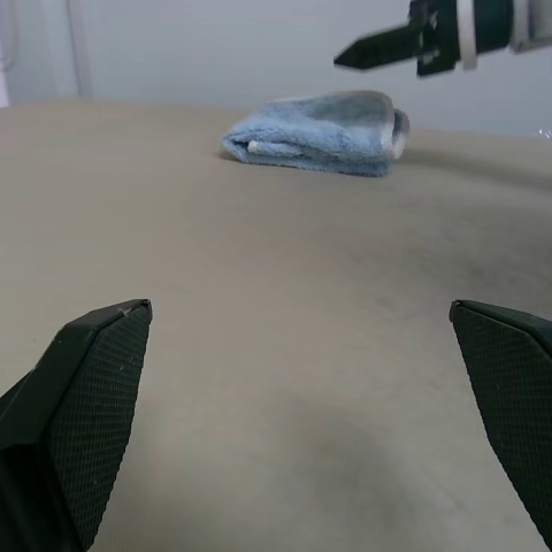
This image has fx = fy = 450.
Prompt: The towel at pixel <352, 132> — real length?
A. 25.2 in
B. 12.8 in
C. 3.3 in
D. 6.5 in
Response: D

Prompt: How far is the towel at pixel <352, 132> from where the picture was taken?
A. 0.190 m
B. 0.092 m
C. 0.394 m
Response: C

